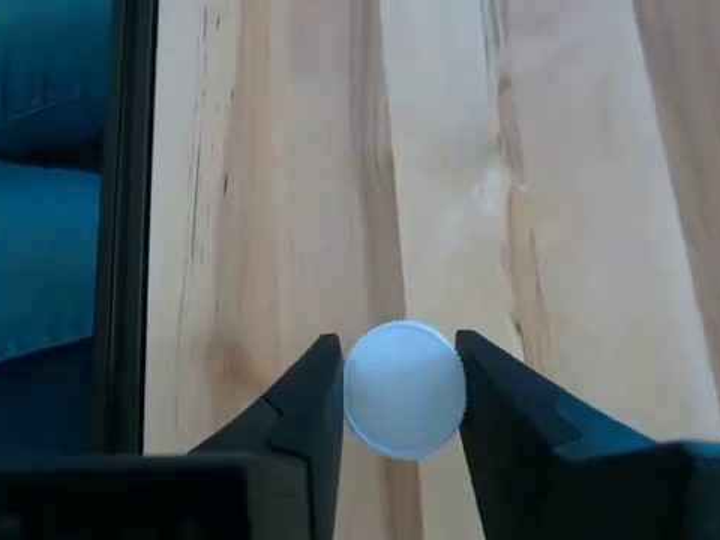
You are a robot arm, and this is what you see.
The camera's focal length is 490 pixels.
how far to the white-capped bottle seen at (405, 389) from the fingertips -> ~0.018 m
